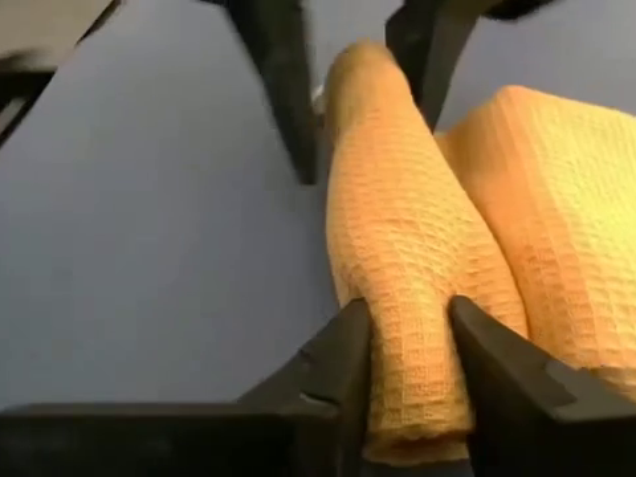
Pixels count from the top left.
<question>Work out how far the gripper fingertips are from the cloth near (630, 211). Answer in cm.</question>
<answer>Approximately 9.6 centimeters.</answer>
